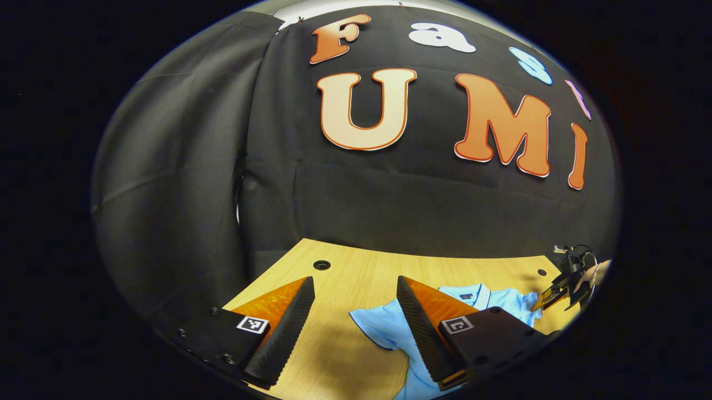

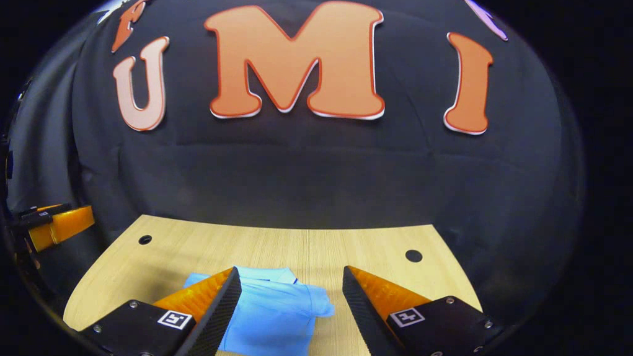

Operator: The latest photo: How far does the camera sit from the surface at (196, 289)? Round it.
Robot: 9 cm
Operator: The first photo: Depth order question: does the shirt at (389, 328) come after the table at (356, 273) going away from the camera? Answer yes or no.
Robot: no
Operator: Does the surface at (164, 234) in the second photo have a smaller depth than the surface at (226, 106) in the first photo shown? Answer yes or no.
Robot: no
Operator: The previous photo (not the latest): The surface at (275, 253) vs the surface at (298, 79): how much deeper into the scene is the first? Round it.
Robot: 20 cm
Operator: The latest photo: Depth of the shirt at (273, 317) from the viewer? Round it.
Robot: 28 cm
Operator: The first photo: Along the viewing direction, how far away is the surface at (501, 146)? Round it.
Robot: 36 cm
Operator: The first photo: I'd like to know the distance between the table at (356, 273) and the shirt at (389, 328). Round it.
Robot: 24 cm
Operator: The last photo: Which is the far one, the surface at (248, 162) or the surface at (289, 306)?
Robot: the surface at (248, 162)
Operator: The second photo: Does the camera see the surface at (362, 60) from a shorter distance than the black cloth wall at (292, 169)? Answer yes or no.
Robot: yes
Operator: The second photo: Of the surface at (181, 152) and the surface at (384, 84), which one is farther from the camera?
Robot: the surface at (181, 152)
